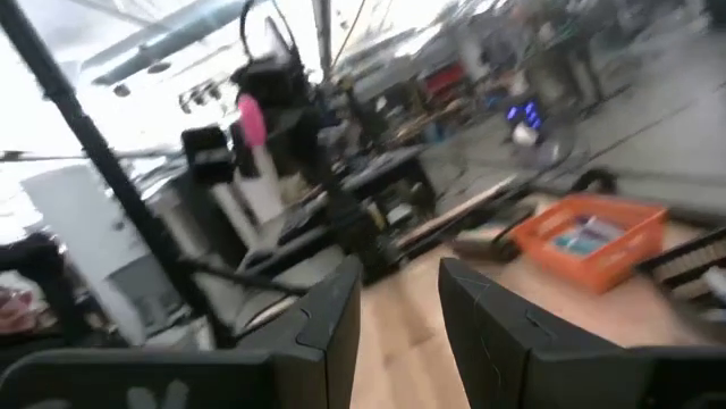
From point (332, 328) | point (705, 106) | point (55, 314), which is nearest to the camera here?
point (332, 328)

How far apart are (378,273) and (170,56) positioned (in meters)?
3.507

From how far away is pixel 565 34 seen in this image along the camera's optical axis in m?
3.985

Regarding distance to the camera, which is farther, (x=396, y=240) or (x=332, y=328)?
(x=396, y=240)

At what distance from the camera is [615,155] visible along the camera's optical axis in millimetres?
2865

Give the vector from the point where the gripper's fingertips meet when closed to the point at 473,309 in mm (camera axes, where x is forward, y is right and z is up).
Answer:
(-29, 13, -4)

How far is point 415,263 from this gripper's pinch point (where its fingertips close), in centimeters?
64.2

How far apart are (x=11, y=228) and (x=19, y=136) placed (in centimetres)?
86.1

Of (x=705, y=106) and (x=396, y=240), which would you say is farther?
(x=705, y=106)

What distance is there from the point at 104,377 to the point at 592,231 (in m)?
0.538

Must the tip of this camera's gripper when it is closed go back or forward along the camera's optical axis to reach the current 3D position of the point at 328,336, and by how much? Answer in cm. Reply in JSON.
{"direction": "back", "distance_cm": 4.7}

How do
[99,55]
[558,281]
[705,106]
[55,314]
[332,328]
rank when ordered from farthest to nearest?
[99,55], [705,106], [55,314], [558,281], [332,328]

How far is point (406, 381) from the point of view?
1.407 ft

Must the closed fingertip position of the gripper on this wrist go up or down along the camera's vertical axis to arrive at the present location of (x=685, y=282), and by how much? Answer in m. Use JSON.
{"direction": "down", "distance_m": 0.050}

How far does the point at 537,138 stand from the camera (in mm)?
3219

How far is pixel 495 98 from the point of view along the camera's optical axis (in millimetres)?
4254

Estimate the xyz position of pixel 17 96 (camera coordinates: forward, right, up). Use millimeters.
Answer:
(2912, -2765, 875)

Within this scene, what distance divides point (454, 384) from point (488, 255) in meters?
0.237

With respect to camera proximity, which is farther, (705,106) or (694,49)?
(694,49)

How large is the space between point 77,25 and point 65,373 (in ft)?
13.233

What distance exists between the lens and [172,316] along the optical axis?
337.6cm

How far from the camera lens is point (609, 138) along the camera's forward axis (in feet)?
10.541

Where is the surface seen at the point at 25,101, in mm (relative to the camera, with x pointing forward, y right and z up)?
(2978, -2766, 850)

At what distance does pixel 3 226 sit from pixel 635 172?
16.637 ft

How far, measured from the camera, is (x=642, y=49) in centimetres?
386.1

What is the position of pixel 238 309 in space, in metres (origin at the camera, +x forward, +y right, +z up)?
(0.834, -0.285, -0.235)

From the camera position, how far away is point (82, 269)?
341.9 centimetres
